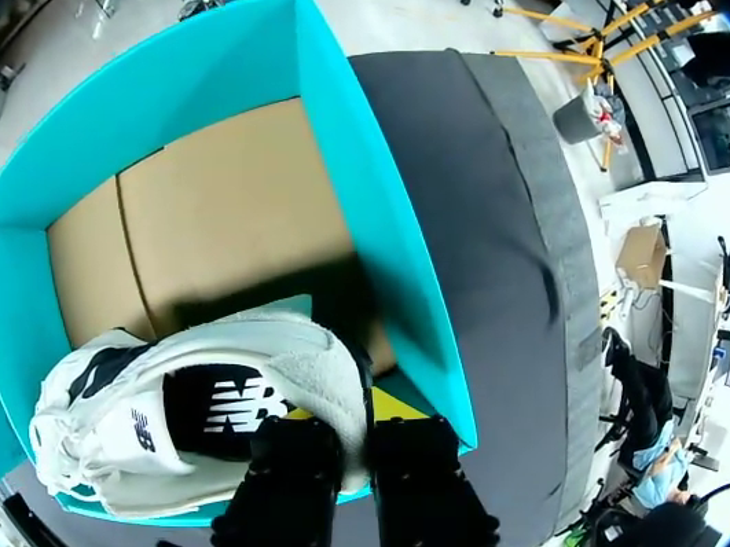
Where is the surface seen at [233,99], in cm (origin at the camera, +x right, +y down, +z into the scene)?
(-11.4, -15.5, 20.2)

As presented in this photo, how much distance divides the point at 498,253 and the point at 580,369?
0.781 feet

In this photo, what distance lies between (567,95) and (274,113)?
1930 millimetres

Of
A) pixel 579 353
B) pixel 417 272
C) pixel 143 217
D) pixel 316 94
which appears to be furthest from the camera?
pixel 579 353

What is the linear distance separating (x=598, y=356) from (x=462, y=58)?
1.539ft

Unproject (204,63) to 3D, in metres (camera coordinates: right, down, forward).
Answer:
(-0.112, -0.151, 0.141)

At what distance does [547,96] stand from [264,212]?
1.774 metres

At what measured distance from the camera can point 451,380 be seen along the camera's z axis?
0.434 feet

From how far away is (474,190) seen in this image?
277 millimetres

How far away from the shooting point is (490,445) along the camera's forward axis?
29.1 cm

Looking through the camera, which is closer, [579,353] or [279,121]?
[279,121]

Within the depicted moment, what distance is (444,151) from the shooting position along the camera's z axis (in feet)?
0.889

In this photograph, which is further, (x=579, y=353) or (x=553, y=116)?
(x=553, y=116)

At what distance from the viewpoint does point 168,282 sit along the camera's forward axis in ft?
0.726

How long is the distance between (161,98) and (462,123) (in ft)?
0.957

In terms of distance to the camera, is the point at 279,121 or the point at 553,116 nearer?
the point at 279,121

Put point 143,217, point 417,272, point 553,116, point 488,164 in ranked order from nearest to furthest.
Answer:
point 417,272 < point 143,217 < point 488,164 < point 553,116

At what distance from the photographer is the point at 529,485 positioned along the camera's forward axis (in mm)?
313

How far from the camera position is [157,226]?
218mm

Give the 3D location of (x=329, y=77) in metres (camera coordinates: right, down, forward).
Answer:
(-0.019, -0.110, 0.135)

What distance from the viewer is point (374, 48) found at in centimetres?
104.3

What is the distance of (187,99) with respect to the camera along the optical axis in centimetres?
17.0

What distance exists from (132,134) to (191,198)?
88mm
